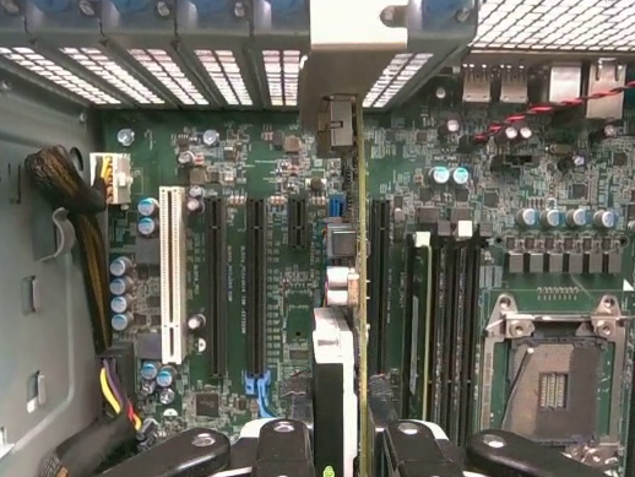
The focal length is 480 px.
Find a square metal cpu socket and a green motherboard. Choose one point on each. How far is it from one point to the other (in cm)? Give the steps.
Square metal cpu socket: at (551, 389), depth: about 25.4 cm
Green motherboard: at (249, 167), depth: about 24.1 cm
Offset in the image plane: about 19.6 cm
Depth offset = 25.4 - 24.1 = 1.3 cm
Straight-line distance = sqrt(offset in the image plane^2 + depth offset^2) = sqrt(19.6^2 + 1.3^2) = 19.6 cm
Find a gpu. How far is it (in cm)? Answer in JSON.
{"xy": [336, 364], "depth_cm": 12.7}
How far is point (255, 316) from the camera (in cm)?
24.2
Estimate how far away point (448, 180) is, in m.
0.244
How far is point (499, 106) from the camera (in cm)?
23.9
